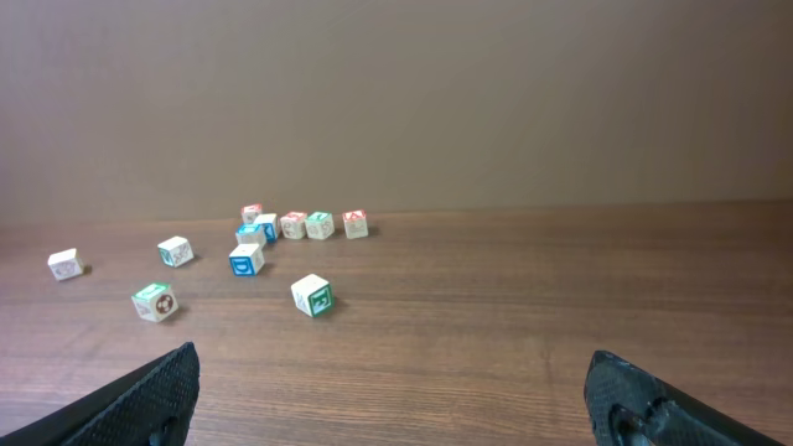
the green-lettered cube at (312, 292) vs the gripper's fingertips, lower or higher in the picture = higher
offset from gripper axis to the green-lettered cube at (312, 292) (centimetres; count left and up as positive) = 8.4, -16.6
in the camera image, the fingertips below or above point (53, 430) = above
